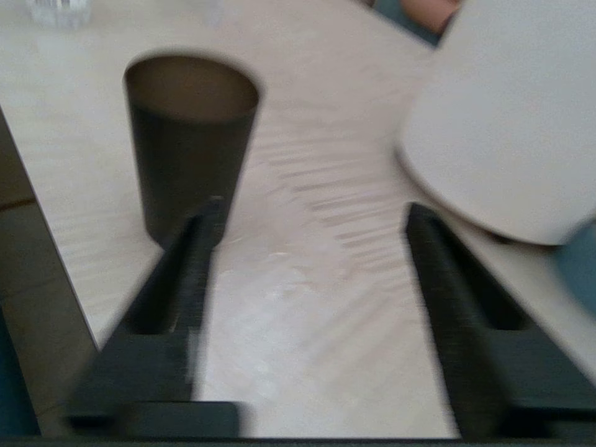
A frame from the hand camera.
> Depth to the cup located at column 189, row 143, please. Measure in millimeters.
Around 212 millimeters.
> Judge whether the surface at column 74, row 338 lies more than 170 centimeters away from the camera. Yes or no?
No.
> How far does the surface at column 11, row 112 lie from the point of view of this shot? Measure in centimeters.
Close to 34 centimeters.
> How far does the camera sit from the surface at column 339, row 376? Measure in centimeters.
The depth is 24 centimeters.
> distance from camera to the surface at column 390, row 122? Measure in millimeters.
Roughly 494 millimeters from the viewpoint.
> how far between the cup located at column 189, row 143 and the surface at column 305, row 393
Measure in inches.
My estimate is 6 inches.
